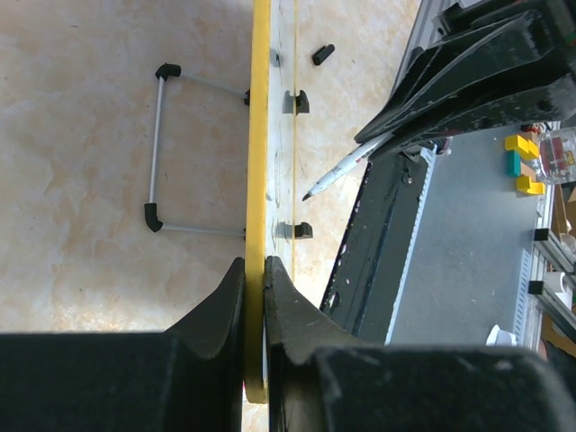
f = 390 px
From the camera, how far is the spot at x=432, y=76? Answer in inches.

10.2 in.

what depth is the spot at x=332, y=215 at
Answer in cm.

48.7 cm.

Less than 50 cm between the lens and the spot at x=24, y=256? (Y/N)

Y.

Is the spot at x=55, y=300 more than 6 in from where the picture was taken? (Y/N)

Y.

